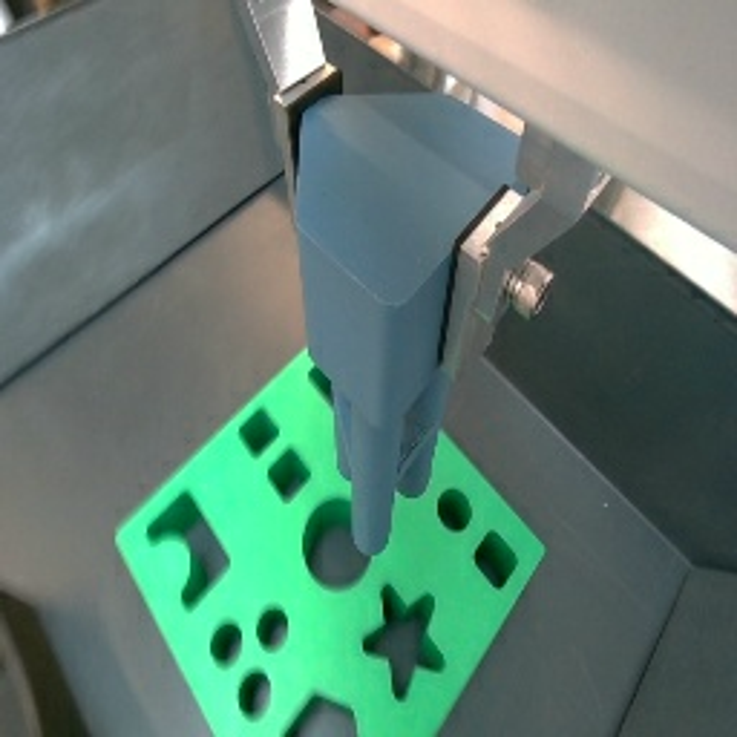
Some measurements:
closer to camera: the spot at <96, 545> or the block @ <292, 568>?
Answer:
The block @ <292, 568>
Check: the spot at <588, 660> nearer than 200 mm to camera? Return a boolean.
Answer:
False
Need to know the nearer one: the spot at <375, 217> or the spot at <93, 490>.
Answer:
The spot at <375, 217>
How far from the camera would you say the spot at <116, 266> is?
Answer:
472 mm
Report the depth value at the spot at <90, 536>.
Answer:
374 mm
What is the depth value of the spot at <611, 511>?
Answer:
394 mm
